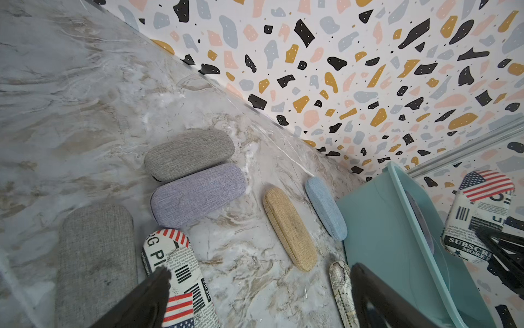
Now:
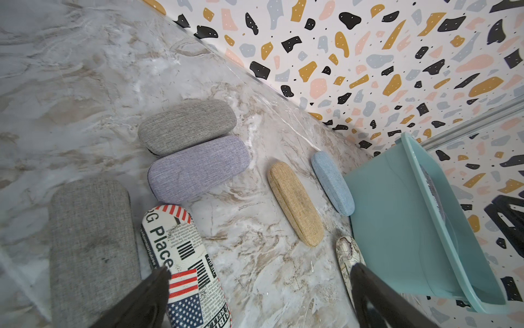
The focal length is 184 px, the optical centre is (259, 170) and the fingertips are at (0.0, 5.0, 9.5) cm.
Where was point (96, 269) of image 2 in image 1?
[98, 291]
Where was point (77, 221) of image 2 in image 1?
[85, 245]
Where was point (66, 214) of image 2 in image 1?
[75, 238]
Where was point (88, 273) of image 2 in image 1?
[91, 295]
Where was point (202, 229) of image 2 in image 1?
[198, 253]
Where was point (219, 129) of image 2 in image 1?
[218, 157]
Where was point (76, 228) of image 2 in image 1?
[84, 251]
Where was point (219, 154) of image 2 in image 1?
[217, 180]
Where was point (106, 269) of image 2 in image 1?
[108, 291]
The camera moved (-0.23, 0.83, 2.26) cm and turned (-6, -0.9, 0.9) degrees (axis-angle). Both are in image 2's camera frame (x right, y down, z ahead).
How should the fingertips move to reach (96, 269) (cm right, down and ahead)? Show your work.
Same point in image 1: (98, 291)
Lens distortion: small
Corrected for the turn = (98, 291) rotated by (6, 0.9, -0.9) degrees = (114, 266)
Disparity in x = 114 − 96 = 18 px
Pixels from centre = 114 − 259 = -145 px
Depth = (focal length × move right − pixels from centre × move ahead) / disparity = (184 × (-0.23) − (-145) × 2.26) / 18 = (-42.32 − (-327.7)) / 18 = 285.38 / 18 = 15.9 cm
Right of the camera ≈ -14.1 cm
Down from the camera ≈ 8.0 cm
From the fingertips = (right, down, depth) − fingertips = (-14.1, 8.0, 15.9) − (0.0, 5.0, 9.5) = (-14.1, 3.0, 6.4) cm
Between the fingers? no
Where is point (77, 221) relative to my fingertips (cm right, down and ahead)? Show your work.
Same point in image 1: (85, 245)
Lens distortion: small, but non-square pixels can throw off triangulation
Estimated depth ≈ 16.8 cm
Right of the camera ≈ -16.6 cm
Down from the camera ≈ 4.4 cm
From the fingertips = (right, down, depth) − fingertips = (-16.6, 4.4, 16.8) − (0.0, 5.0, 9.5) = (-16.6, -0.6, 7.3) cm
Between the fingers? no
